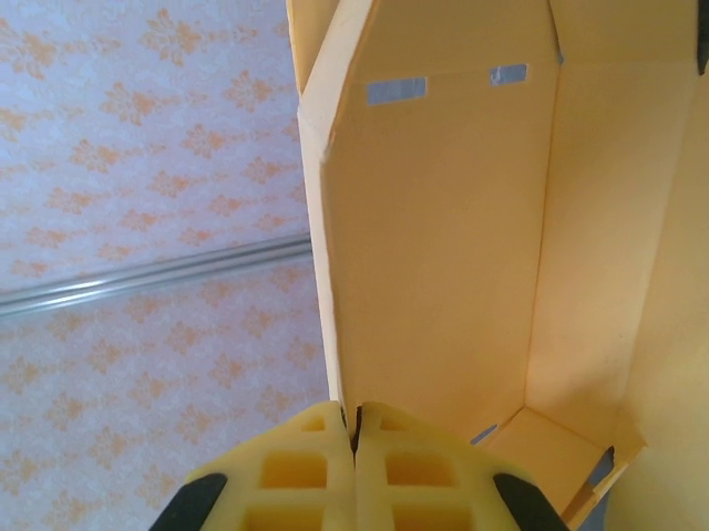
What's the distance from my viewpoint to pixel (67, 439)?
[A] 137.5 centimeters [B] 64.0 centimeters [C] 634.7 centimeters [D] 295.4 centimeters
B
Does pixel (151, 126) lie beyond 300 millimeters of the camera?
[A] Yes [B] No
A
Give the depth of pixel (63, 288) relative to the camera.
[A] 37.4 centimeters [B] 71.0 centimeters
B
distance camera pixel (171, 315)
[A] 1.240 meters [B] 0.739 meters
B
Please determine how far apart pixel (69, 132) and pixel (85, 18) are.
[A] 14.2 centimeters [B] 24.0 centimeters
A
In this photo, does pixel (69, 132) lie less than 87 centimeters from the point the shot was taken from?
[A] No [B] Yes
B
